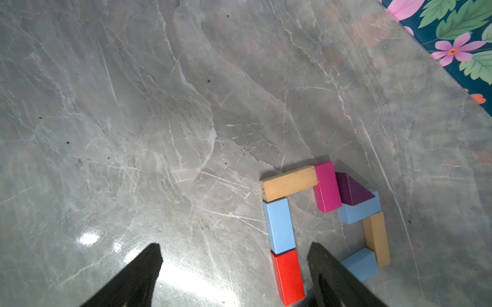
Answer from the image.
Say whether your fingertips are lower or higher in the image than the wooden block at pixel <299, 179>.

Lower

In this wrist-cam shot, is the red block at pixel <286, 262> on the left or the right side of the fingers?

Right

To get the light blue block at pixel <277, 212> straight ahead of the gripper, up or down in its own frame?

Down

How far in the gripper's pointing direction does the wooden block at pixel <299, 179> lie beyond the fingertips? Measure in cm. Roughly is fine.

About 12 cm

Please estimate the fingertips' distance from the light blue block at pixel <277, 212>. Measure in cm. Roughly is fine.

About 13 cm

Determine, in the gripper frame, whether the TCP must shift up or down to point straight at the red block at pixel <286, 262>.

Down

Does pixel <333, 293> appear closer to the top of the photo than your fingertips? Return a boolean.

False

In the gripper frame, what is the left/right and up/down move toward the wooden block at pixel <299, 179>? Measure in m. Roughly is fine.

0.08 m right and 0.04 m down

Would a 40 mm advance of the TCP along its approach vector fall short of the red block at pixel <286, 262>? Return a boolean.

True

